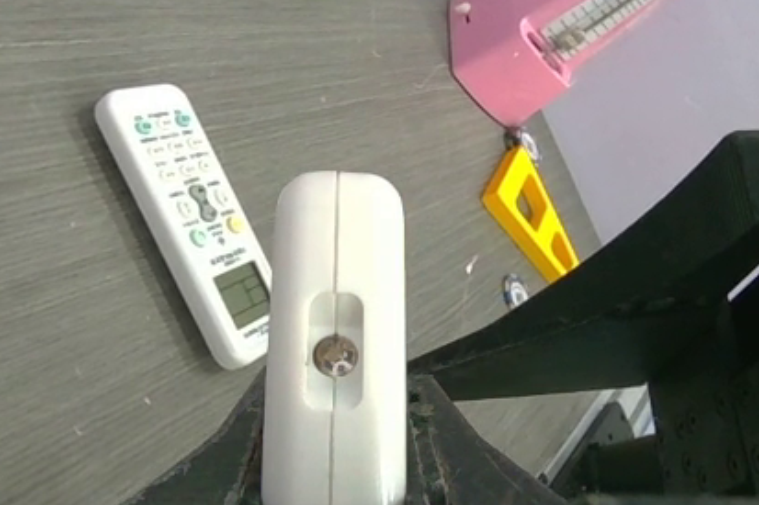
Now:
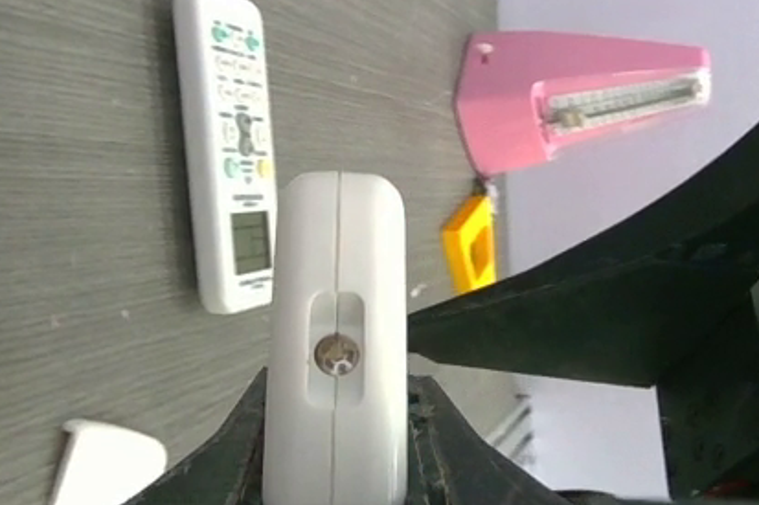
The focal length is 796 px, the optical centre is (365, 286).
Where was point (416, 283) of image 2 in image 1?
[467, 259]
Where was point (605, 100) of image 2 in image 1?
[597, 7]
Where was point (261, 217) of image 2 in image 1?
[249, 268]
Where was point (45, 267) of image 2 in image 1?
[52, 389]
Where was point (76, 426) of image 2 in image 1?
out of view
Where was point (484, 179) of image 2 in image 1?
[514, 130]
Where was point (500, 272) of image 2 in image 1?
[571, 210]
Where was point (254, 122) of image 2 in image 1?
[209, 187]
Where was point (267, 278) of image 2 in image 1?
[274, 319]
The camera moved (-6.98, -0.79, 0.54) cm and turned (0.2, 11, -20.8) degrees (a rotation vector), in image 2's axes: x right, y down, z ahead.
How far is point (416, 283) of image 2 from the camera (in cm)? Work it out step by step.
Same point in image 1: (467, 259)
Lens distortion: small
With the camera's turn undone = (467, 259) rotated by (-0.2, -11, 20.8) degrees = (319, 272)
Shift in x = 319 - 416 = -97 px
Pixels from centre = 319 - 365 = -46 px
Depth = (focal length * move right - pixels from centre * move ahead) / shift = (796 * (-6.98) - (-46) * 0.54) / (-97) = (-5556.08 - (-24.84)) / (-97) = -5531.24 / (-97) = 57.0 cm
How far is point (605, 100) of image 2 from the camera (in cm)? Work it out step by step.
Same point in image 1: (597, 7)
Lens distortion: small
With the camera's turn undone = (597, 7) rotated by (-0.2, -11, 20.8) degrees = (519, 92)
Shift in x = 519 - 605 = -86 px
Pixels from centre = 519 - 365 = 154 px
Depth = (focal length * move right - pixels from centre * move ahead) / shift = (796 * (-6.98) - 154 * 0.54) / (-86) = (-5556.08 - 83.16) / (-86) = -5639.24 / (-86) = 65.6 cm
